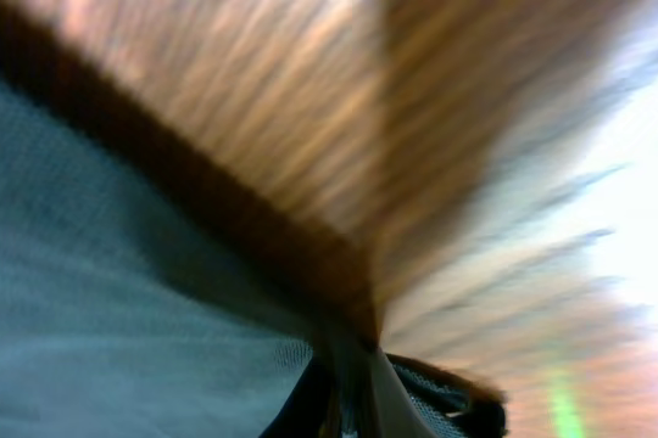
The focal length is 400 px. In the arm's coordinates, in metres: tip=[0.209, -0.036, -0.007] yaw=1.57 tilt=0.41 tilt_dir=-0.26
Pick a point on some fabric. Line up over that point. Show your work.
Fabric: pixel (101, 358)
Spot straight below the gripper: (349, 352)
Offset right in the image: about -0.076 m
Offset up in the image: about -0.023 m
Image right, in the arm's axes = (cos(yaw), sin(yaw)) = (cos(1.57), sin(1.57)) = (0.001, 1.000)
Image up, in the arm's axes = (-sin(yaw), cos(yaw)) = (-1.000, 0.001)
Move = offset right * image right + offset up * image up = -0.076 * (0.001, 1.000) + (-0.023) * (-1.000, 0.001) = (0.023, -0.076) m
Target = tip + move = (0.209, -0.036) + (0.023, -0.076) = (0.232, -0.112) m
Distance to move = sqrt(0.023^2 + (-0.076)^2) = 0.079 m
Lined up already (within 0.02 m)? 0.079 >= 0.02, so no
